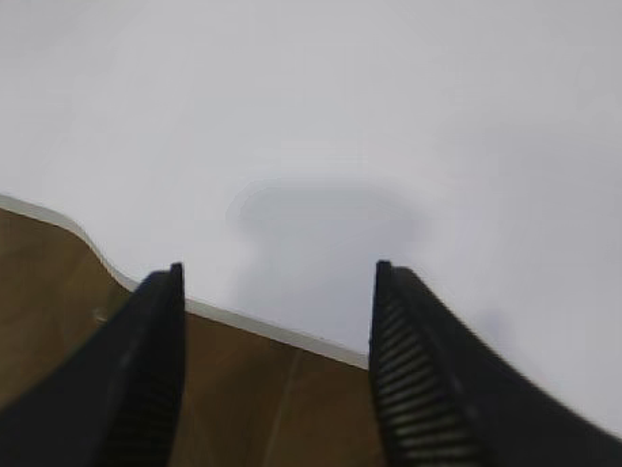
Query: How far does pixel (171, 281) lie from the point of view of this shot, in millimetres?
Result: 110 mm
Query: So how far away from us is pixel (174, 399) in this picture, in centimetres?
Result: 11.2 cm
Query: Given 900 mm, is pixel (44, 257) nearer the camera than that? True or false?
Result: false
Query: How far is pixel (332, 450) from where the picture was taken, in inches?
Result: 43.7 in
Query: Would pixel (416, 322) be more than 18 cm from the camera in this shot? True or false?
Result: false
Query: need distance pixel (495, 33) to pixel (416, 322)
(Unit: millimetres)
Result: 406 mm
